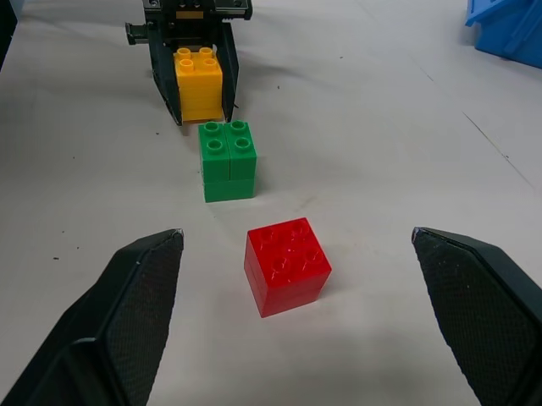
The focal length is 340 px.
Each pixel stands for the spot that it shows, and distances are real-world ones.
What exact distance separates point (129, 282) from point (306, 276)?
0.087 metres

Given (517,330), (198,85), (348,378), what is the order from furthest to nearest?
(198,85)
(348,378)
(517,330)

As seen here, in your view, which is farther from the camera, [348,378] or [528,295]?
[348,378]

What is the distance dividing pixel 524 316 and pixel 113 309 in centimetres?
7.5

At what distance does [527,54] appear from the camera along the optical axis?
1.236 ft

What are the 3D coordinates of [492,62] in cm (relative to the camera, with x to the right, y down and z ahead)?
(25.7, -15.9, 37.6)

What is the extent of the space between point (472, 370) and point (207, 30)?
0.252 m

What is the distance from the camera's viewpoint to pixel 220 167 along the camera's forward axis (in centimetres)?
18.1

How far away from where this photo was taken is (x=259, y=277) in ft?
0.471

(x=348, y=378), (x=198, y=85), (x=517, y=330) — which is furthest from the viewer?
(x=198, y=85)

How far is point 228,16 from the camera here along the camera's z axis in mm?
238

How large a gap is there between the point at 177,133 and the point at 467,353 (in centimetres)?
20.9

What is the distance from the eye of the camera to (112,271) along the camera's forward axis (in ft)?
0.230

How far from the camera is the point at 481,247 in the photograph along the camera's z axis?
0.077 metres

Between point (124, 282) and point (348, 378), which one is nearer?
point (124, 282)

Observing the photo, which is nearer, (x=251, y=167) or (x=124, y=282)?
(x=124, y=282)

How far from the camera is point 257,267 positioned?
14.3cm

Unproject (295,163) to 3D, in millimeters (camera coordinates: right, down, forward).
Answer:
(20, -26, 227)

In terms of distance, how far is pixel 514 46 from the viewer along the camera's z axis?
14.73 inches

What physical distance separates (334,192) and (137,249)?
0.156 m

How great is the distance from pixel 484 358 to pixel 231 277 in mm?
120

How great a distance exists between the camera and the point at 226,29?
23.9 cm

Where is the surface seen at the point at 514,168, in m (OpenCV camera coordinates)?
(0.195, -0.026, 0.260)
